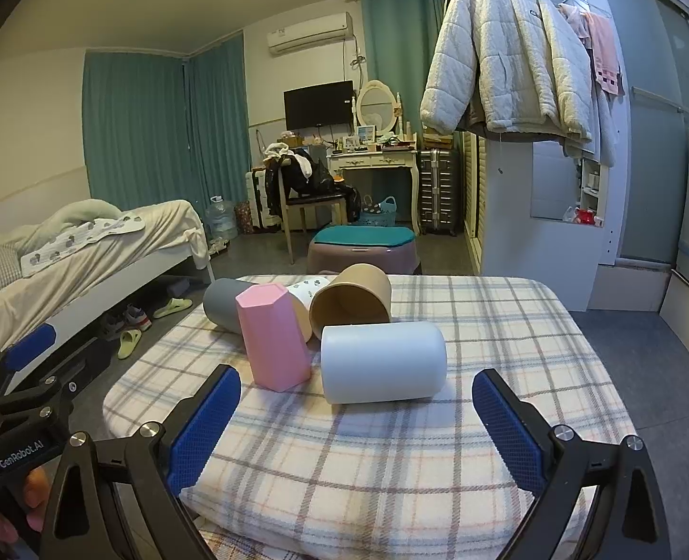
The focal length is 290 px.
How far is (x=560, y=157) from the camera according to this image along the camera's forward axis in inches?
88.32

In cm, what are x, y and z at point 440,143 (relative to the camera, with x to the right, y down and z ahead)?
(74.8, -108.5, 206.7)

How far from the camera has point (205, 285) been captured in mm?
1841

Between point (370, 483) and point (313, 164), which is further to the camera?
point (313, 164)

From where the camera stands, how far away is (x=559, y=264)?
1.065m

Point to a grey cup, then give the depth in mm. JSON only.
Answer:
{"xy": [222, 306], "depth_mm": 354}

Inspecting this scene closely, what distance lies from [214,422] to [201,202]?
4107mm

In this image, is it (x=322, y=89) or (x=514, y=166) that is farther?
(x=322, y=89)

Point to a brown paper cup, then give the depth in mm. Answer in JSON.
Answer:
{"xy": [353, 299], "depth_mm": 374}

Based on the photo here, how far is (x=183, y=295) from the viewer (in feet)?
5.713

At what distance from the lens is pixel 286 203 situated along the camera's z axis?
1.910 meters

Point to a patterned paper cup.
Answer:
[310,290]

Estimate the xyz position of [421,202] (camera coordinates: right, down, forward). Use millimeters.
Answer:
(627, -644, 2306)

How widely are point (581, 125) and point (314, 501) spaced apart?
1.108m

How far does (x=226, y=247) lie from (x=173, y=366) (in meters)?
2.526

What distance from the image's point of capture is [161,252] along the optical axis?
1436mm

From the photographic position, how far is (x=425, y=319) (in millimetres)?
370

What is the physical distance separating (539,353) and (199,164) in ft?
13.436

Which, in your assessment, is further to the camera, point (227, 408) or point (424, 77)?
point (424, 77)

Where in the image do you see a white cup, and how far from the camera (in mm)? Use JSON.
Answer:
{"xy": [381, 361], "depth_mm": 225}

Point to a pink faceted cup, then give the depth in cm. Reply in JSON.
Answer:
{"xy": [274, 337], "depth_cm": 26.1}

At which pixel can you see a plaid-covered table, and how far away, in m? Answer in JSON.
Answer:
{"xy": [358, 466], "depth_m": 0.193}

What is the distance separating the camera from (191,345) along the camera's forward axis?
0.364m
